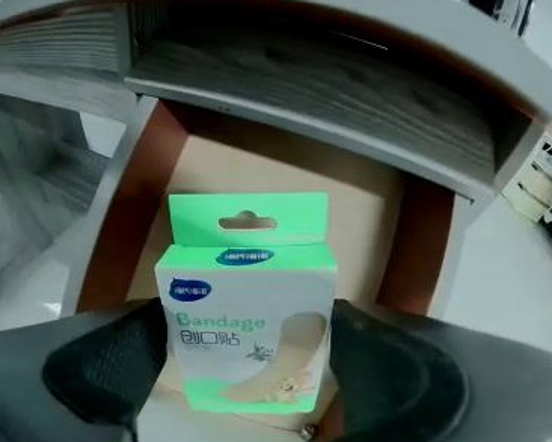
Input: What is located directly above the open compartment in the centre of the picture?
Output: An open-fronted grey shelf is directly above the open drawer.
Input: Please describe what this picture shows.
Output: The picture shows a gripper holding a green and white bandage box over an open drawer in a piece of grey furniture.
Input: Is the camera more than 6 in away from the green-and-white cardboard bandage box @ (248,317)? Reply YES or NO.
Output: NO
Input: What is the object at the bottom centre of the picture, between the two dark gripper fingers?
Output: A box of bandages
